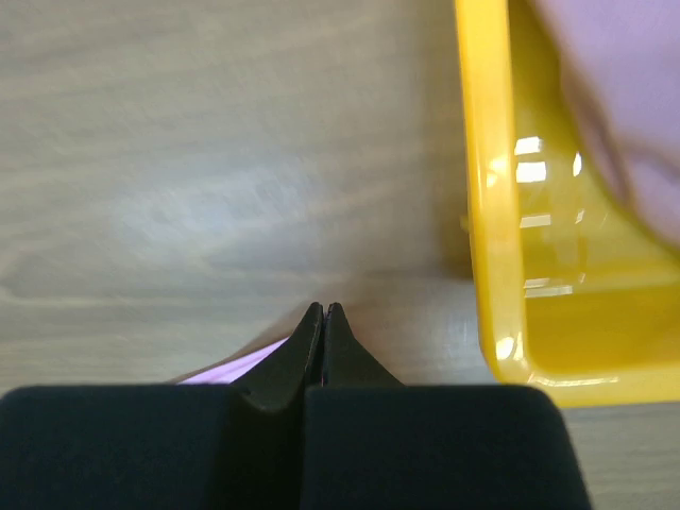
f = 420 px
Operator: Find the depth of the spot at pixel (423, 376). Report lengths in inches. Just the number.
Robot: 7.3
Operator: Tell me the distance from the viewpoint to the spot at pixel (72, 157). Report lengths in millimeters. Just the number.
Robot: 183
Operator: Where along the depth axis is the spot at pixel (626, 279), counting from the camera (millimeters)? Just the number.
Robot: 165
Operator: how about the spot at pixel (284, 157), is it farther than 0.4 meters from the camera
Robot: nope
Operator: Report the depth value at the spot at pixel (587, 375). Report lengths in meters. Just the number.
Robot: 0.117
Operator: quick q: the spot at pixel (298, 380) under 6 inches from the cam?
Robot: yep
